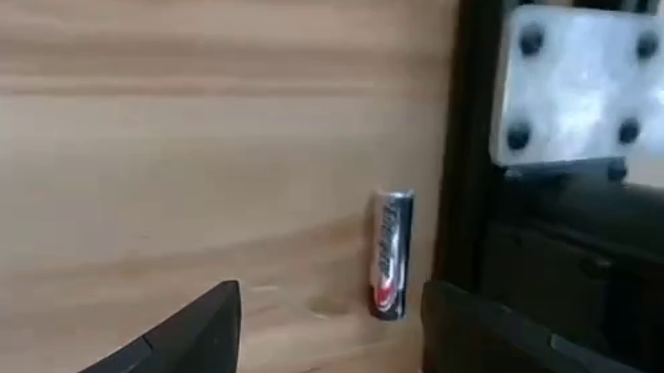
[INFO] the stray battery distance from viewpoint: 7 inches.
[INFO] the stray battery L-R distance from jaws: Right 1 inch.
